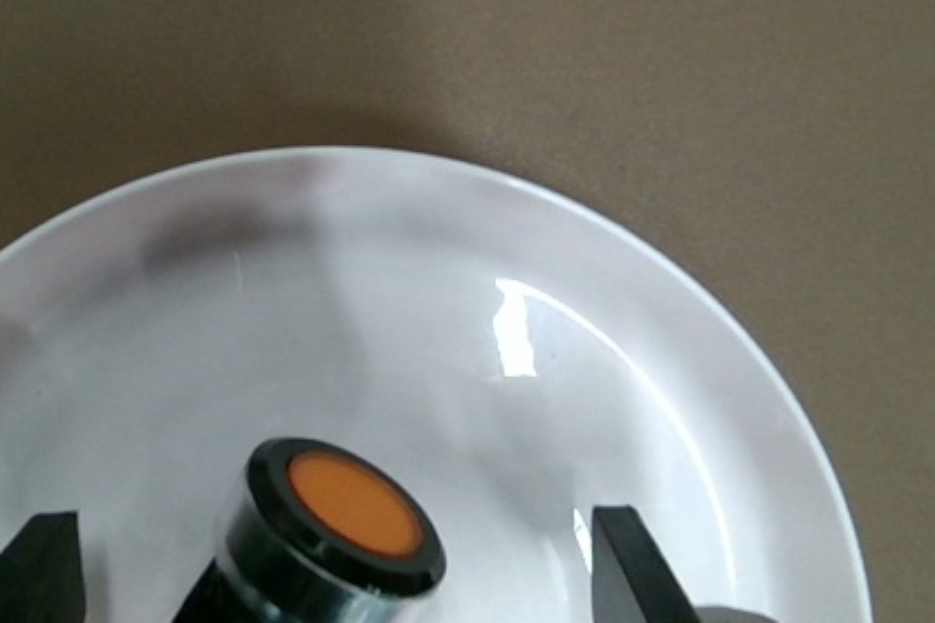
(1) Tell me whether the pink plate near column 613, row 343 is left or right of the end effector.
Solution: right
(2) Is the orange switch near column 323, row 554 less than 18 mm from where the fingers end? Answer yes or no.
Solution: no
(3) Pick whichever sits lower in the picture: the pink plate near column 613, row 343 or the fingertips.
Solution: the fingertips
